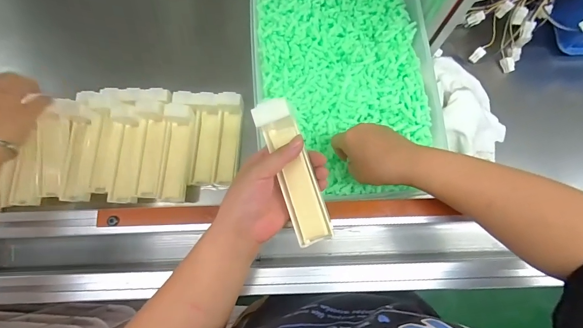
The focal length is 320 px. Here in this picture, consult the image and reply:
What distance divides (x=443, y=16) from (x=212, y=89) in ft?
6.726

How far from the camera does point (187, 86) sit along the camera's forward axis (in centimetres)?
224.3

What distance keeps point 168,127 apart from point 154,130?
0.92 inches

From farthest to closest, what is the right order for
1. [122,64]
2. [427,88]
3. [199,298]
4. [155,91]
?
[122,64], [155,91], [427,88], [199,298]

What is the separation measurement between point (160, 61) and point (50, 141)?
5.711 ft

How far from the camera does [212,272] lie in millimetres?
291

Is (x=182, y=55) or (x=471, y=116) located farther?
(x=182, y=55)

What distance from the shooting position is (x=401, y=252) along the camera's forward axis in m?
0.487

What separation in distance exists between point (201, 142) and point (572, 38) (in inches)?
24.91

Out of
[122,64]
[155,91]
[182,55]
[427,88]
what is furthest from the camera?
[182,55]

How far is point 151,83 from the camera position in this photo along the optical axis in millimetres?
2025

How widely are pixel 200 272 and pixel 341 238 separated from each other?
0.853 ft

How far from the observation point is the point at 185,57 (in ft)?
6.950

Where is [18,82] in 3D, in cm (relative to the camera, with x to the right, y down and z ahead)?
(-33.6, -10.1, 39.7)

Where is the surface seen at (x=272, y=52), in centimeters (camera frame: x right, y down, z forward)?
(-2.7, -16.4, 47.6)

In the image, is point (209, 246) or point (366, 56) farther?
point (366, 56)

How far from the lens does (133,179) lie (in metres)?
0.480

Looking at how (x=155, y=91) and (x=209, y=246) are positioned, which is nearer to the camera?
(x=209, y=246)

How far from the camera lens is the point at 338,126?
18.60 inches

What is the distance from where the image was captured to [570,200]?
278 millimetres

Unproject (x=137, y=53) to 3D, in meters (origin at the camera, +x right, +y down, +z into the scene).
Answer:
(-0.920, -0.655, 1.919)

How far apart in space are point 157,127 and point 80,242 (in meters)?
0.201

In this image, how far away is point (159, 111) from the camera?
0.473m
